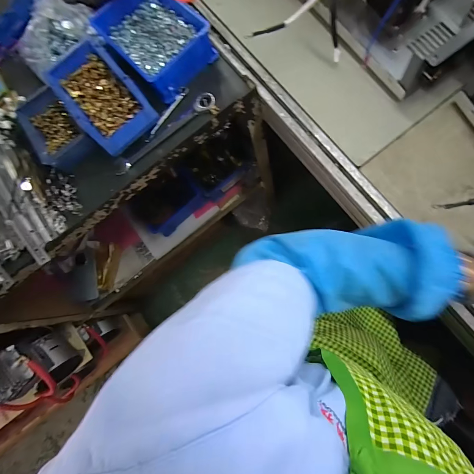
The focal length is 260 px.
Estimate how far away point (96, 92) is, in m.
0.46
